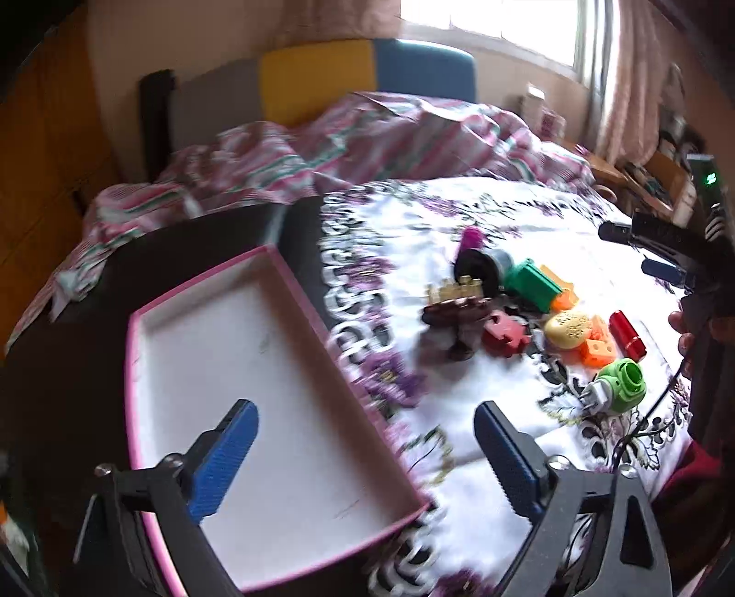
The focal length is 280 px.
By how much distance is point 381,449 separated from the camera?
0.186 metres

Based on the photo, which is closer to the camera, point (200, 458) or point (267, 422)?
point (200, 458)

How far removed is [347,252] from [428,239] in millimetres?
110

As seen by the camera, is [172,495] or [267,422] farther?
[267,422]

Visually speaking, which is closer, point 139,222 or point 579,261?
point 579,261

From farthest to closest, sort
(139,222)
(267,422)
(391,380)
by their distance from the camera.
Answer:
(139,222) → (391,380) → (267,422)

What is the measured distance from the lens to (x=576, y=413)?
0.197m

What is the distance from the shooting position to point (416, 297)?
0.293m

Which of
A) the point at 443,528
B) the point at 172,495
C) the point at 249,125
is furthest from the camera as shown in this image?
the point at 249,125

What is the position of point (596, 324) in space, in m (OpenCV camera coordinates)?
(0.263, 0.004, 0.241)

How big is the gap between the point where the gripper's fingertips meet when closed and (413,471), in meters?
0.094

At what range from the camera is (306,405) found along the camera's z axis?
0.215m

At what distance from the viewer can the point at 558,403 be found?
0.207 metres

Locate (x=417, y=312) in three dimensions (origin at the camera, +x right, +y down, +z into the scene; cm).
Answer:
(5.2, -0.9, 27.9)

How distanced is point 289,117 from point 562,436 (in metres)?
1.044

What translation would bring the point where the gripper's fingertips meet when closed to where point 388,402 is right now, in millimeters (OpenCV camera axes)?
(19, 29, 86)

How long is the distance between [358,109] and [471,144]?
33.0 cm

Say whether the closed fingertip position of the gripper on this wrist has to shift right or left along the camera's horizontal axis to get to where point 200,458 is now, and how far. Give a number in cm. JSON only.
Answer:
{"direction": "left", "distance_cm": 4.8}

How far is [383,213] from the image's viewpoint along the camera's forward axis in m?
0.402

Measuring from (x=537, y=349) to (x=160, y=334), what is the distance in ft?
1.366

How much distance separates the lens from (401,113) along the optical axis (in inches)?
22.93

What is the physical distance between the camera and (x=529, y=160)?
48.9cm

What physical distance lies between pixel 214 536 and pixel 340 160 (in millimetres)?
728

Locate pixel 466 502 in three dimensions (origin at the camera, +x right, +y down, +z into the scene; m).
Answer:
(0.073, 0.130, 0.162)

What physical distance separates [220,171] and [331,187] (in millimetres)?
300

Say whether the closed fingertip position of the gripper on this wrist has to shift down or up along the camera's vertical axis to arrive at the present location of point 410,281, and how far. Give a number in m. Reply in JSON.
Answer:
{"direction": "up", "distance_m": 0.079}

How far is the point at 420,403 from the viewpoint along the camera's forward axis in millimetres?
216
